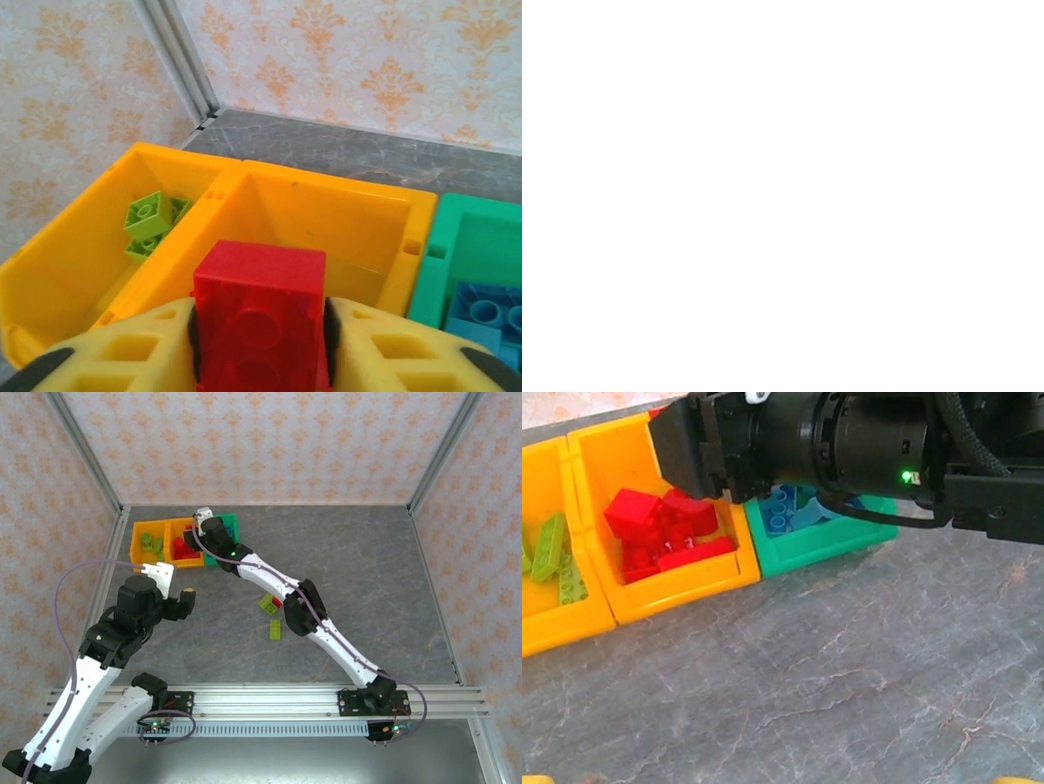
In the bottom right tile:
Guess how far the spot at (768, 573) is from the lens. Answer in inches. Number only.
15.2
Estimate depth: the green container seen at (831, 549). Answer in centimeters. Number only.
39.4
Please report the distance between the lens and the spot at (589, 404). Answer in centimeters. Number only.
58.8
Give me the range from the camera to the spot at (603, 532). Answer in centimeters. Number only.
37.9
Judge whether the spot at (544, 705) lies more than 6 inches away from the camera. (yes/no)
yes
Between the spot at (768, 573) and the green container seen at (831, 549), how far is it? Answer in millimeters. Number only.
54
